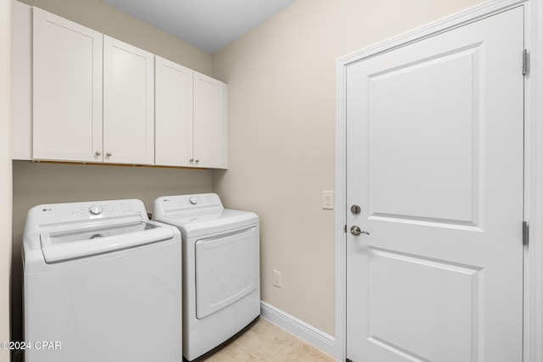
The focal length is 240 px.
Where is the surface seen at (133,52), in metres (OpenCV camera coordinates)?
(-0.99, -0.93, 1.73)

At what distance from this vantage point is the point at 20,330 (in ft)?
4.81

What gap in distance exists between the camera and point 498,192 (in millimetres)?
1092

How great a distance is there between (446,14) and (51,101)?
2.19m

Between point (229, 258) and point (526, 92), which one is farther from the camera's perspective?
point (229, 258)

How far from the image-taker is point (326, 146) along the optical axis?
166 cm

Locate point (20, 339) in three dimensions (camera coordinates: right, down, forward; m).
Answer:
(-1.56, 0.99, 1.50)

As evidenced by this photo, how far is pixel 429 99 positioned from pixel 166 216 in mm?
1913

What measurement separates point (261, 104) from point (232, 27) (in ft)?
2.47

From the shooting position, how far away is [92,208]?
1605 mm

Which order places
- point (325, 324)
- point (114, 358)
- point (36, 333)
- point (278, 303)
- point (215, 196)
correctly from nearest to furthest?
1. point (36, 333)
2. point (114, 358)
3. point (325, 324)
4. point (278, 303)
5. point (215, 196)

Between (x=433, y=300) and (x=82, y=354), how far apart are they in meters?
1.74

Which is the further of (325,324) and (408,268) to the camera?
(325,324)

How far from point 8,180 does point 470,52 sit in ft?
6.56

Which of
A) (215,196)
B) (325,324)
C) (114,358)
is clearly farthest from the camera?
(215,196)

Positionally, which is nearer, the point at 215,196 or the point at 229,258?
the point at 229,258

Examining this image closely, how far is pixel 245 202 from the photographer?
2236mm

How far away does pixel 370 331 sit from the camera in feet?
4.84

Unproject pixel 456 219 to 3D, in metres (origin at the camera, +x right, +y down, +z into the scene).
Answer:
(0.92, 0.19, 1.19)

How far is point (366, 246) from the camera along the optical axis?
149 centimetres

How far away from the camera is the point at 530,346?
103 cm

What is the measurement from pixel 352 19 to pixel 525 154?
1188 mm

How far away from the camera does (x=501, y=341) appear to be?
1.10 meters
